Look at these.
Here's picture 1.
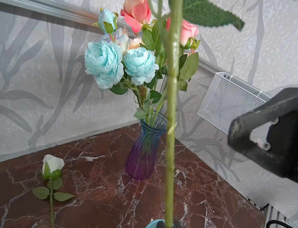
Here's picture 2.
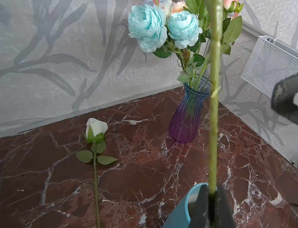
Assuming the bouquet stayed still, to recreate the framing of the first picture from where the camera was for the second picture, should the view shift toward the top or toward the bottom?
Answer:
Toward the top.
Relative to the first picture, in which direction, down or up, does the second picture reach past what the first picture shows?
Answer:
Down.
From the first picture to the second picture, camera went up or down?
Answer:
Down.
